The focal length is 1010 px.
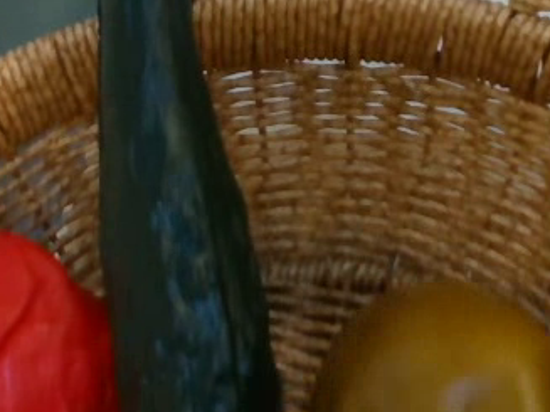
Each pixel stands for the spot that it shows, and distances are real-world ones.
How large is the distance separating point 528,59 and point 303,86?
0.06 meters

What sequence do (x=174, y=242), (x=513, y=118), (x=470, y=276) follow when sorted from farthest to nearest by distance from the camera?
(x=470, y=276), (x=513, y=118), (x=174, y=242)

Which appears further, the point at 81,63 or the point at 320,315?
the point at 320,315

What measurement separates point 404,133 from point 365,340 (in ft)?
0.21

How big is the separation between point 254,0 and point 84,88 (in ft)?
0.16

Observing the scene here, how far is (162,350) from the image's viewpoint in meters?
0.21

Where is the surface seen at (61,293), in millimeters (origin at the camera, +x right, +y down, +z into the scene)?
(-48, 20, 230)

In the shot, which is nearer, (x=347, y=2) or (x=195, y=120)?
(x=195, y=120)

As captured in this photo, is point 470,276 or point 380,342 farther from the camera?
point 470,276

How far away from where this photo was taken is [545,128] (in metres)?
0.26

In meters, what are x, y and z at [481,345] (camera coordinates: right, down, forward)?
(0.048, 0.033, 0.235)

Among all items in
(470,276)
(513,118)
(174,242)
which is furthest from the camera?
(470,276)

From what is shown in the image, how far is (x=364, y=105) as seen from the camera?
27.7 centimetres

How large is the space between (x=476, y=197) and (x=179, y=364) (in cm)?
11.2

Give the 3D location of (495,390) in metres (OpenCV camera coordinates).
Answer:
(0.050, 0.042, 0.228)

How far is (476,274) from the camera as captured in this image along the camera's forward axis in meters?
0.28

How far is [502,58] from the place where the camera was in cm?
24.8

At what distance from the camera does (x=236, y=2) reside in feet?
0.86

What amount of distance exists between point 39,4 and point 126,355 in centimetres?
39.4

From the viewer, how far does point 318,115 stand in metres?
0.28

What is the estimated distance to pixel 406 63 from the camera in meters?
0.26

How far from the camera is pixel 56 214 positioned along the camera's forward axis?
28.2cm

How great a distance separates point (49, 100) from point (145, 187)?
0.207ft
